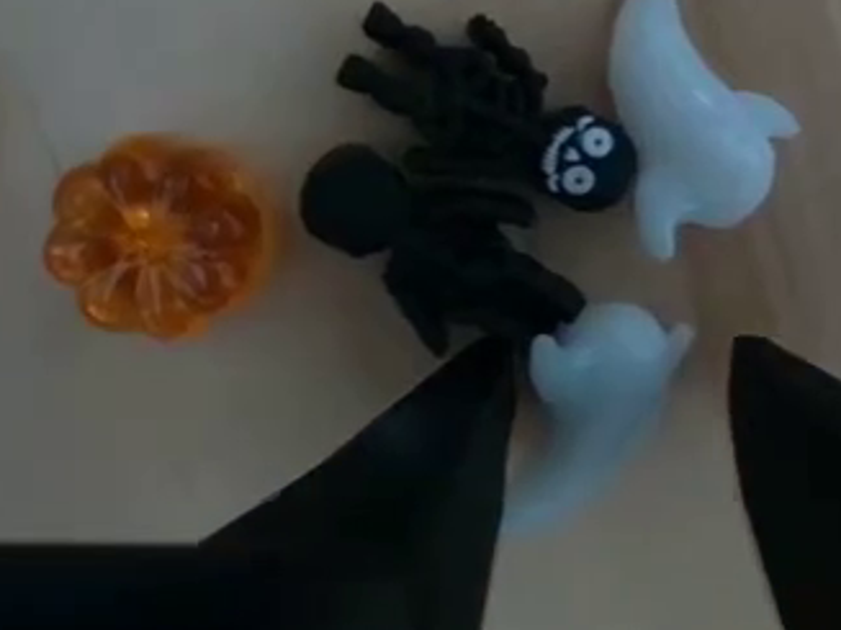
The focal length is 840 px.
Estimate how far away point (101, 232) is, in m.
0.089
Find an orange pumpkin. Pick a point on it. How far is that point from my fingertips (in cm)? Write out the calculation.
Where the fingertips would meet: pixel (612, 369), depth ≈ 10.9 cm
Orange pumpkin: pixel (158, 235), depth ≈ 8.9 cm
Ahead = object depth − fingertip depth = 8.9 − 10.9 = -2.0 cm
Right of the fingertips ≈ -5.1 cm
Down from the fingertips ≈ -1.8 cm
Straight-line distance = √(ahead² + right² + down²) = √((-2.0)² + (-5.1)² + (-1.8)²) = 5.8 cm
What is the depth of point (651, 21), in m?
0.095
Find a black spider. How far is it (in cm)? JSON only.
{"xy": [464, 199], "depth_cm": 9.6}
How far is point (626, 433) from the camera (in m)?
0.101
